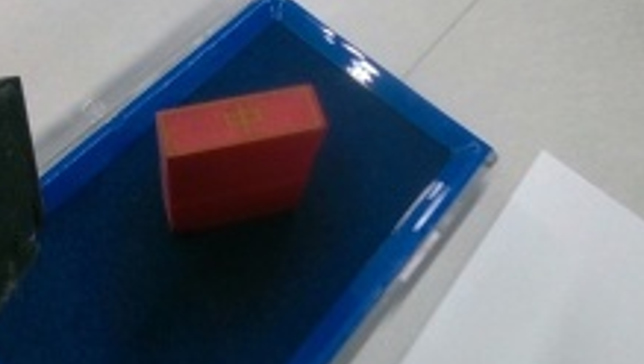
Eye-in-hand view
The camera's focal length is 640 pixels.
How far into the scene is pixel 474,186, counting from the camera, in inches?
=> 7.7
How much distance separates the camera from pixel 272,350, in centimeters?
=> 14.9
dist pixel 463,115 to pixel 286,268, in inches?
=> 3.3
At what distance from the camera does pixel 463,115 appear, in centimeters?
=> 20.6
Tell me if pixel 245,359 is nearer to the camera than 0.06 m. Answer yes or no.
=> no
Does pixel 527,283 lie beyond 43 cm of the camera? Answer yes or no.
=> no
